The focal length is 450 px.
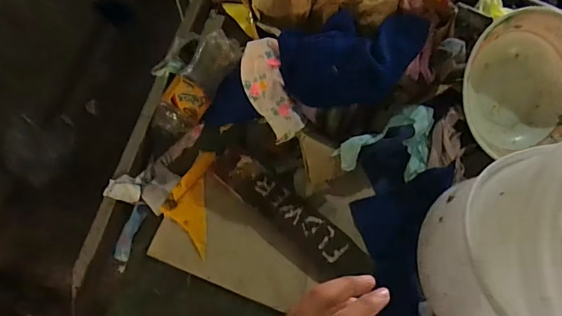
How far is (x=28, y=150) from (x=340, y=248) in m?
1.430

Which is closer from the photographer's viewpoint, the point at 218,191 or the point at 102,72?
the point at 218,191

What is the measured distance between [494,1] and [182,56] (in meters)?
0.441

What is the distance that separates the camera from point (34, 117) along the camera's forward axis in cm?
164.0

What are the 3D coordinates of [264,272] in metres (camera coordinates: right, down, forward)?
(-0.020, 0.140, 0.551)

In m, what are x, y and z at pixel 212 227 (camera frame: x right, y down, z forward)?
(-0.087, 0.088, 0.565)

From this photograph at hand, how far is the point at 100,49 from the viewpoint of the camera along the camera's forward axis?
172.9 cm

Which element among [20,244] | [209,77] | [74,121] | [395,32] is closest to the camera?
[395,32]

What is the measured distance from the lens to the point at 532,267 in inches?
11.14

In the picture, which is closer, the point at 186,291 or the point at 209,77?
the point at 186,291

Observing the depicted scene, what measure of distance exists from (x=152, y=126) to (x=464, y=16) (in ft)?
1.465

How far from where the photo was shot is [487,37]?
547mm

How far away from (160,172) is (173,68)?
14.4 cm

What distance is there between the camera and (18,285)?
4.673ft

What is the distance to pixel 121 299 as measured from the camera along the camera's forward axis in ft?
1.783

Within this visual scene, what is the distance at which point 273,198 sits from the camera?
56.6 cm

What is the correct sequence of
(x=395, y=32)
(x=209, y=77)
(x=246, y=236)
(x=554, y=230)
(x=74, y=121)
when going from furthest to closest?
(x=74, y=121) → (x=209, y=77) → (x=246, y=236) → (x=395, y=32) → (x=554, y=230)

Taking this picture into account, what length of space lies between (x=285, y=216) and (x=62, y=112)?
1382mm

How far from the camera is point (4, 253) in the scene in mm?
1457

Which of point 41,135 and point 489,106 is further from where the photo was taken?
point 41,135

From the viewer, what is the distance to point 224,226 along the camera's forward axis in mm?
566

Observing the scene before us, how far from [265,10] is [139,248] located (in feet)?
1.090

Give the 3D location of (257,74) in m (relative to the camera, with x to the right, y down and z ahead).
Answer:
(-0.028, -0.100, 0.536)
